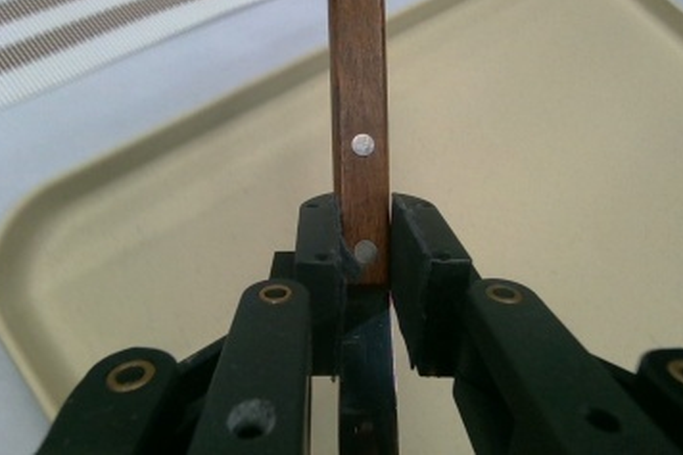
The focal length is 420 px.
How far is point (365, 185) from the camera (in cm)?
10.0
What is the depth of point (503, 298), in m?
0.07
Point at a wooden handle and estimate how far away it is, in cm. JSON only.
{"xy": [363, 127], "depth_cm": 10.1}
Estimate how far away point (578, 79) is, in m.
0.23
